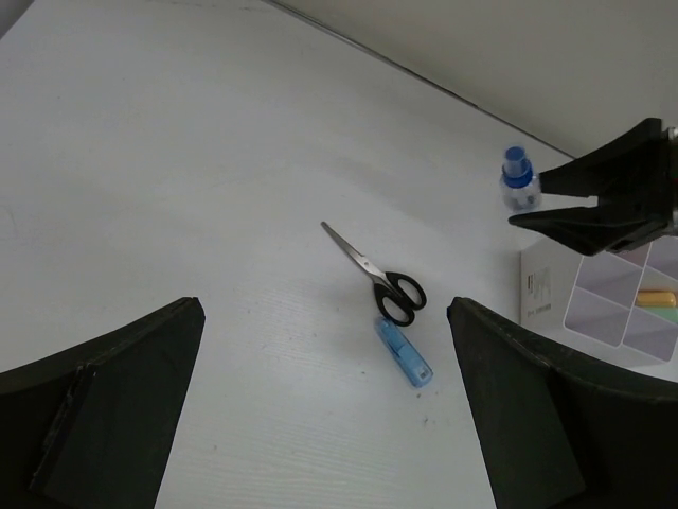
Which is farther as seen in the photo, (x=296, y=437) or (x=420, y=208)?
(x=420, y=208)

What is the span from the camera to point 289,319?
43.2 cm

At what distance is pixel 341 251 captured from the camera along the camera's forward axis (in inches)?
19.21

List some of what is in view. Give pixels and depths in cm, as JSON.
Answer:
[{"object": "orange marker", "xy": [657, 300], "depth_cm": 55.5}, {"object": "tube", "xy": [403, 353], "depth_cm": 45.7}, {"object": "scissors", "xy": [380, 278], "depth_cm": 49.0}, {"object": "organiser", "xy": [620, 308], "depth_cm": 50.9}]

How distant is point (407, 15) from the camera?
23.87 inches

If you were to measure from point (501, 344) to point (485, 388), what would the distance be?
0.063ft

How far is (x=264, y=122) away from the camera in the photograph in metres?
0.514

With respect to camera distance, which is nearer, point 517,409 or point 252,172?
point 517,409

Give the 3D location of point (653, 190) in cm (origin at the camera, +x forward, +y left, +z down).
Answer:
(29.1, -22.1, -5.0)

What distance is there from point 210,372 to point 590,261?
0.469m

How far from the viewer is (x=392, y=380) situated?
0.452 metres

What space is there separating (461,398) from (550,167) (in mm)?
460

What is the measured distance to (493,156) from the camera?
2.190 feet

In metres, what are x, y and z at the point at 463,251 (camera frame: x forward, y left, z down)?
(0.565, -0.165, -0.012)

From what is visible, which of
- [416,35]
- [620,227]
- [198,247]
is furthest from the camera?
[416,35]

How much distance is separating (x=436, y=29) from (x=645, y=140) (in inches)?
16.43

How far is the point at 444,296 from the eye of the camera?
0.523m

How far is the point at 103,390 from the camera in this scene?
8.9cm
